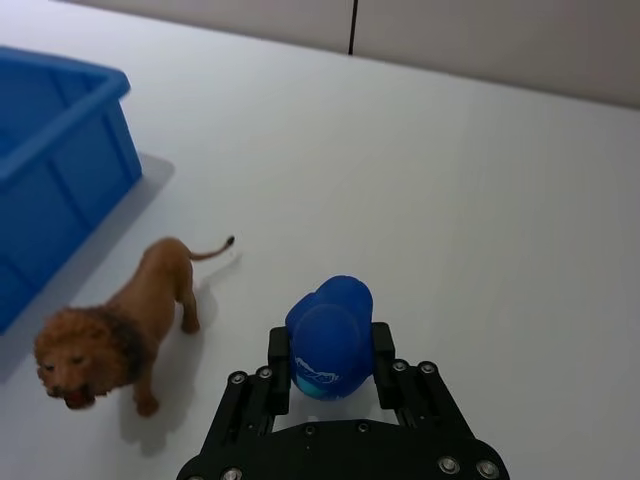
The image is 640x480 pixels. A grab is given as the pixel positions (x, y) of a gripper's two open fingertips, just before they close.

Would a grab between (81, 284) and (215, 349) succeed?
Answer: Yes

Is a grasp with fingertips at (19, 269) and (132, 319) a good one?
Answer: No

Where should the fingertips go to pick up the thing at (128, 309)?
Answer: [[90, 302], [195, 333]]

